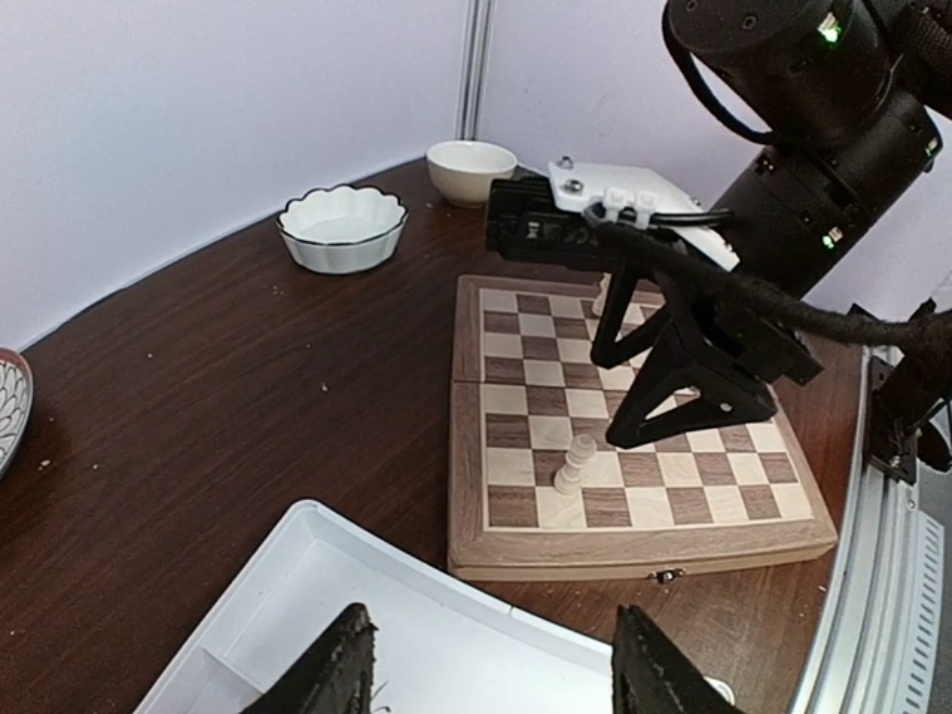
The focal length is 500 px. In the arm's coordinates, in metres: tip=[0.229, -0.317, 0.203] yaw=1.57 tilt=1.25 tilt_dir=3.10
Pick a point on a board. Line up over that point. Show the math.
Board: at (716, 499)
Going straight down, the gripper lands: below the image
Gap right in the image ≈ 0.173 m
Gap up in the image ≈ 0.142 m
Image right, in the arm's axes = (cos(yaw), sin(yaw)) = (cos(1.57), sin(1.57)) = (0.001, 1.000)
Image up, in the arm's axes = (-sin(yaw), cos(yaw)) = (-1.000, 0.001)
Move = gap right * image right + gap up * image up = 0.173 * (0.001, 1.000) + 0.142 * (-1.000, 0.001) = (-0.142, 0.173) m
Goal = tip + move = (0.229, -0.317) + (-0.142, 0.173) = (0.087, -0.144) m
Distance to move = sqrt((-0.142)^2 + 0.173^2) = 0.224 m
Lined up before the move (within 0.02 m)? 0.224 >= 0.02, so no
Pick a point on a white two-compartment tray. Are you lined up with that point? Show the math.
White two-compartment tray: at (457, 650)
Going straight down, the gripper lands: below the image
Gap right in the image ≈ -0.002 m
Gap up in the image ≈ 0.046 m
Image right, in the arm's axes = (cos(yaw), sin(yaw)) = (cos(1.57), sin(1.57)) = (0.001, 1.000)
Image up, in the arm's axes = (-sin(yaw), cos(yaw)) = (-1.000, 0.001)
Move = gap right * image right + gap up * image up = -0.002 * (0.001, 1.000) + 0.046 * (-1.000, 0.001) = (-0.046, -0.002) m
Goal = tip + move = (0.229, -0.317) + (-0.046, -0.002) = (0.183, -0.319) m
Distance to move = sqrt((-0.046)^2 + (-0.002)^2) = 0.046 m
Lined up (within 0.02 m)? 0.046 >= 0.02, so no
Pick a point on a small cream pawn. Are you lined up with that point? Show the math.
Small cream pawn: at (583, 446)
Going straight down, the gripper lands: below the image
Gap right in the image ≈ 0.070 m
Gap up in the image ≈ 0.162 m
Image right, in the arm's axes = (cos(yaw), sin(yaw)) = (cos(1.57), sin(1.57)) = (0.001, 1.000)
Image up, in the arm's axes = (-sin(yaw), cos(yaw)) = (-1.000, 0.001)
Move = gap right * image right + gap up * image up = 0.070 * (0.001, 1.000) + 0.162 * (-1.000, 0.001) = (-0.162, 0.070) m
Goal = tip + move = (0.229, -0.317) + (-0.162, 0.070) = (0.067, -0.247) m
Distance to move = sqrt((-0.162)^2 + 0.070^2) = 0.176 m
Lined up (within 0.02 m)? 0.176 >= 0.02, so no
